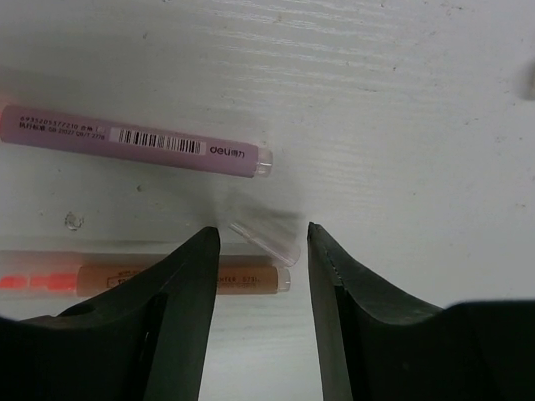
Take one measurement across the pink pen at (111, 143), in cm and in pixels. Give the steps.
Actual span ≈ 1.1 cm
Opposite edges: (110, 156), (115, 122)
Span in the image = √((115 − 110)² + (156 − 122)²) = 34 px
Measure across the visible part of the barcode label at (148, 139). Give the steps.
Actual span ≈ 2.9 cm
Opposite edges: (110, 133), (205, 149)
Span in the image = √((205 − 110)² + (149 − 133)²) = 96 px
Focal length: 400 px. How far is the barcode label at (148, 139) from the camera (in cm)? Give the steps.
Distance from the camera = focal length × actual span ÷ span in the image = 400 × 2.9 ÷ 96 = 12.1 cm
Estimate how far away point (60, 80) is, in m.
0.115
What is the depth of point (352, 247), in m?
0.171
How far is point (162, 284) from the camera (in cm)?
8.9
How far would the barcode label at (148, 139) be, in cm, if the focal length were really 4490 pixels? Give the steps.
Distance from the camera = focal length × actual span ÷ span in the image = 4490 × 2.9 ÷ 96 = 135.6 cm
